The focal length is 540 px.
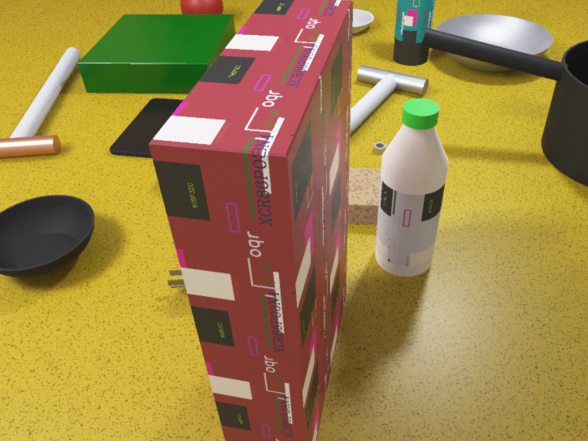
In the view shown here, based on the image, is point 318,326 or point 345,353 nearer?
point 318,326

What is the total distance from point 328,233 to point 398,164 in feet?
0.47

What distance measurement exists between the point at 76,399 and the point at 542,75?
1.990 feet

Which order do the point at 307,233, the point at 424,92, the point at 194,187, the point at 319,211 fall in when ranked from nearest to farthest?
the point at 194,187 < the point at 307,233 < the point at 319,211 < the point at 424,92

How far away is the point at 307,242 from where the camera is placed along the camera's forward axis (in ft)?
0.90

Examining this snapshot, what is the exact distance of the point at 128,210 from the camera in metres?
0.64

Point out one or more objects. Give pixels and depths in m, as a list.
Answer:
- box [156, 53]: 0.857 m
- hammer [34, 120]: 0.772 m
- phone [145, 128]: 0.766 m
- bowl [37, 236]: 0.603 m

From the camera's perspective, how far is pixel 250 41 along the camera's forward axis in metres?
0.29

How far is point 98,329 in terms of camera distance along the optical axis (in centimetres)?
50.5

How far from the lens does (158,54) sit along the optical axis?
2.801 ft

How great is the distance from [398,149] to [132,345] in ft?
0.97

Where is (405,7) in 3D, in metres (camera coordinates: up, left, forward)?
(0.339, -0.178, 0.845)

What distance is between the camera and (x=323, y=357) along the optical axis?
395mm

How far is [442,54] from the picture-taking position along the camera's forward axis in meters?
0.93

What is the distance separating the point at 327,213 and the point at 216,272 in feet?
0.31

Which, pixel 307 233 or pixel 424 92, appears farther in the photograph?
pixel 424 92

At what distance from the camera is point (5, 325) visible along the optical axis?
515mm

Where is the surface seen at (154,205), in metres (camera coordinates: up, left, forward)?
(0.018, 0.167, 0.643)
